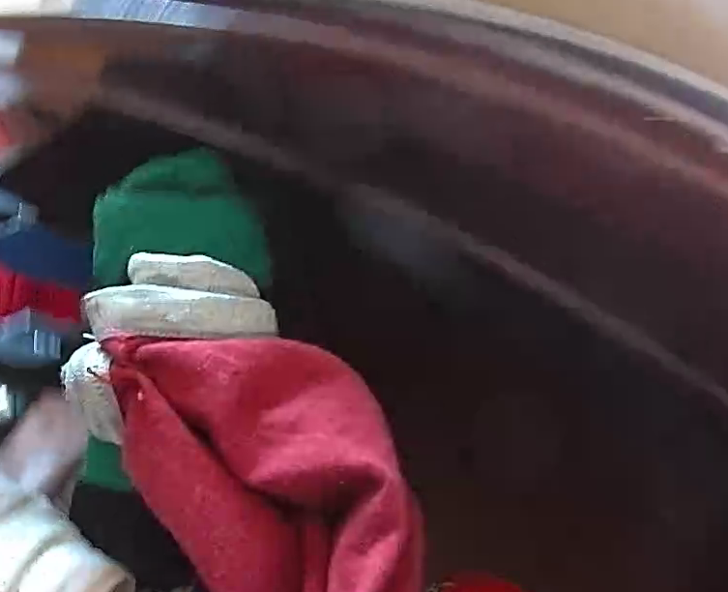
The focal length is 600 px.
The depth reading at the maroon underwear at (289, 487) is 10.9 cm.
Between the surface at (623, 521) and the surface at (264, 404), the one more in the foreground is the surface at (264, 404).
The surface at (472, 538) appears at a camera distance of 23.7 cm.
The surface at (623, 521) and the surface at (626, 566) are 2.1 cm apart.
